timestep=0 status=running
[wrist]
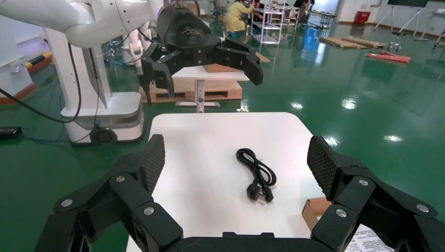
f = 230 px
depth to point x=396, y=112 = 2.57 m
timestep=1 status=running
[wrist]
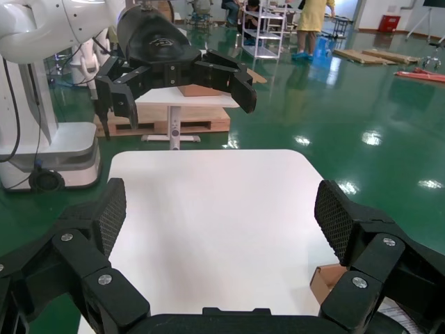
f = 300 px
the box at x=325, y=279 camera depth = 0.50 m
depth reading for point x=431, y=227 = 1.88 m
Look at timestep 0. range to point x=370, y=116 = 2.49 m
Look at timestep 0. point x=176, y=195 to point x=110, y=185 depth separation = 0.48 m
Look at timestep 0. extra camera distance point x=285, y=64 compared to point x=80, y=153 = 2.02 m
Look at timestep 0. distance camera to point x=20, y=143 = 1.92 m
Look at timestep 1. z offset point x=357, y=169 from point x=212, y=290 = 1.83 m
